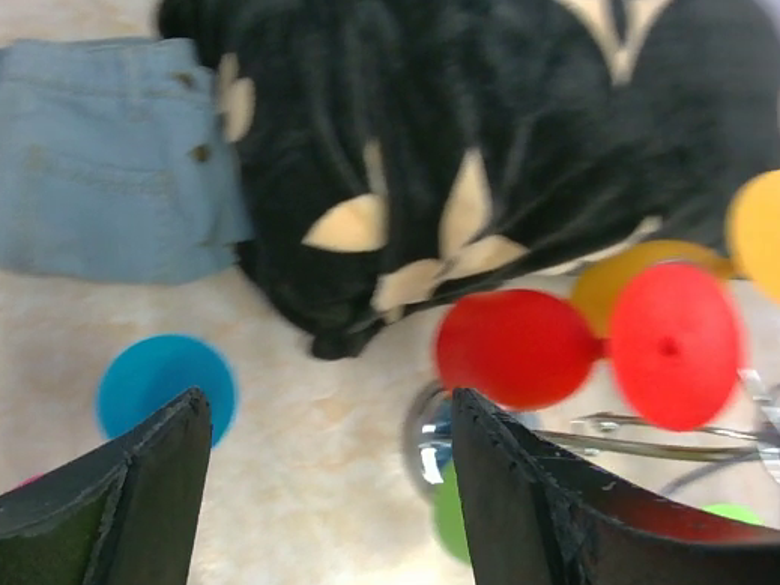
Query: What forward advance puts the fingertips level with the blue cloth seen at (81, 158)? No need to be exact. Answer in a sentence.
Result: The gripper's remaining advance to be level with the blue cloth seen at (81, 158) is 34 centimetres.
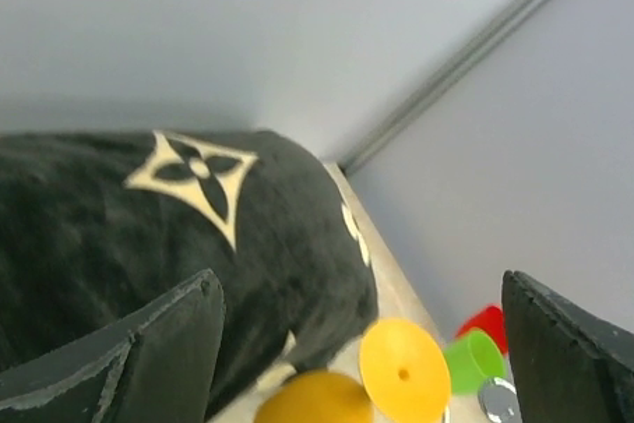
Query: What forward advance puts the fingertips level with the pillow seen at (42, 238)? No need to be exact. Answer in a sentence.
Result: The gripper's remaining advance to be level with the pillow seen at (42, 238) is 16 centimetres.
